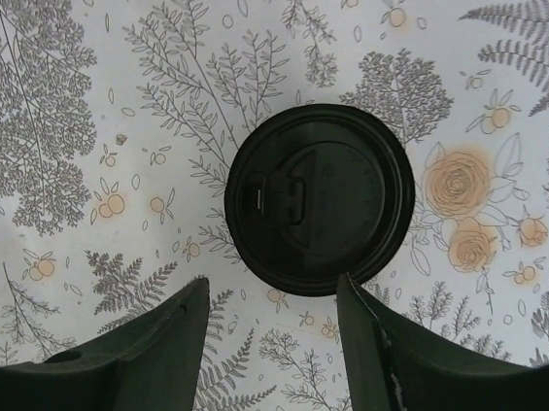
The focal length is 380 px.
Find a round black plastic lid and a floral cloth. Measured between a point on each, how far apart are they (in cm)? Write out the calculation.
Round black plastic lid: at (320, 193), depth: about 19.2 cm
Floral cloth: at (111, 111), depth: about 21.1 cm
Offset across the image: about 12.4 cm
Depth offset = 21.1 - 19.2 = 1.9 cm
Distance = sqrt(offset across the image^2 + depth offset^2) = sqrt(12.4^2 + 1.9^2) = 12.5 cm
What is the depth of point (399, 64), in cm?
20.9
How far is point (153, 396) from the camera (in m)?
0.084
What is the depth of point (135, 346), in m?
0.082
